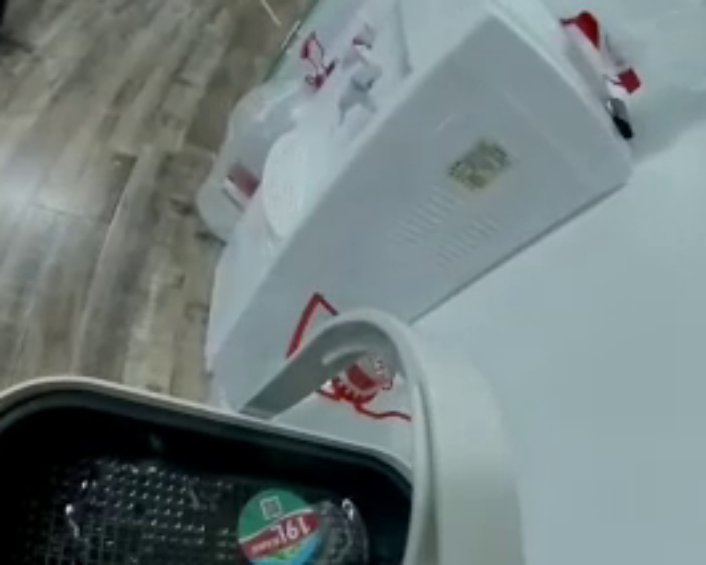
pixel (163, 80) depth estimate = 135 cm
camera-nearest of pixel (508, 234) and pixel (680, 338) = pixel (680, 338)
pixel (99, 263) z distance from camera = 92 cm
pixel (564, 54) z-depth = 38 cm
pixel (659, 481) z distance from camera = 29 cm
